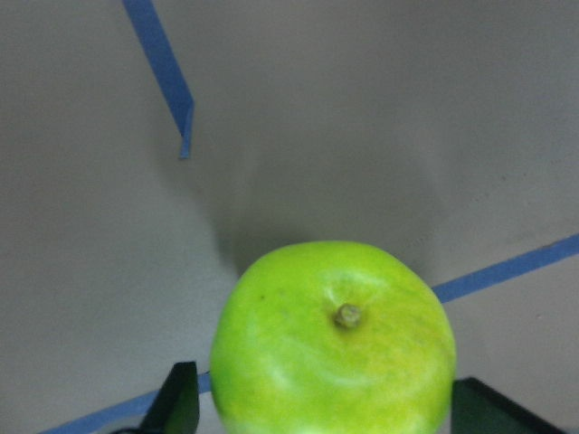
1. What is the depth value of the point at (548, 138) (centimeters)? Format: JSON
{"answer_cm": 17.3}
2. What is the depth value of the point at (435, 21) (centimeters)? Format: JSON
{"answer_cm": 15.9}
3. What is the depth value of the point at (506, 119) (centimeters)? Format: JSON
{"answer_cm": 17.0}
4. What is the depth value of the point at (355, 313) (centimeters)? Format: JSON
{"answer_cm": 13.9}
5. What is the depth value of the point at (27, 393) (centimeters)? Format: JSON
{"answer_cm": 19.5}
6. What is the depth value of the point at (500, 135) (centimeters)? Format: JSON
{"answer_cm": 17.2}
